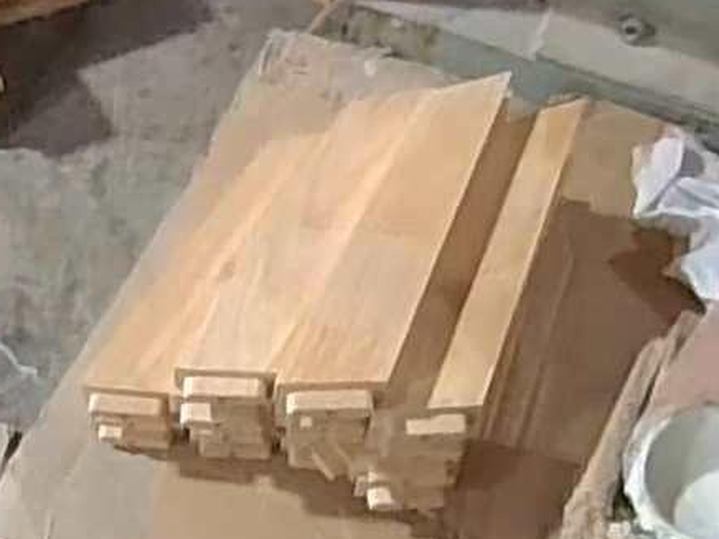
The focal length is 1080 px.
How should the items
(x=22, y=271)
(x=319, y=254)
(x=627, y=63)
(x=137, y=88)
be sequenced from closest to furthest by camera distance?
(x=319, y=254) < (x=627, y=63) < (x=22, y=271) < (x=137, y=88)

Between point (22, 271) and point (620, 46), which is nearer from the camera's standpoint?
point (620, 46)

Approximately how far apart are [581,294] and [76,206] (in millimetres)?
995

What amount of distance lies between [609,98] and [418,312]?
1.227 ft

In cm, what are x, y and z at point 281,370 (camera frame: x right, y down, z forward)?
(-5.0, 6.4, 68.6)

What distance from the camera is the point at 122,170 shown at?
170.9 centimetres

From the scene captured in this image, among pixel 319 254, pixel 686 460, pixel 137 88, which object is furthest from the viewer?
pixel 137 88

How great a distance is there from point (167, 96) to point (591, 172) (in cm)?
99.7

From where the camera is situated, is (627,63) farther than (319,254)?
Yes

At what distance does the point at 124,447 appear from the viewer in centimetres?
79.4

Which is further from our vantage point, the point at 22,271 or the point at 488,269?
the point at 22,271

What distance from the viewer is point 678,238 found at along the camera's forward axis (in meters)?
0.94

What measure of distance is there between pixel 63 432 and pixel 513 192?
0.38 metres

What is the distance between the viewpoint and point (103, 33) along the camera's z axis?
1.83 meters

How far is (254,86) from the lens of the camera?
983 mm

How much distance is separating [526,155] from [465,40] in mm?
218

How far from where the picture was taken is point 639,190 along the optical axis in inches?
37.70

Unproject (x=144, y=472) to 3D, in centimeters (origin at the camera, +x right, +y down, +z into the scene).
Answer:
(-16.1, 15.2, 79.4)

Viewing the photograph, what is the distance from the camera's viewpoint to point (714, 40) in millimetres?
986

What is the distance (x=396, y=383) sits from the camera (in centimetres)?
70.0

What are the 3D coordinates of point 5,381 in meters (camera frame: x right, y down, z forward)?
(-0.520, 0.165, 1.547)

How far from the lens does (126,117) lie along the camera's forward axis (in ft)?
5.77

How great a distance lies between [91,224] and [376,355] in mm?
1086
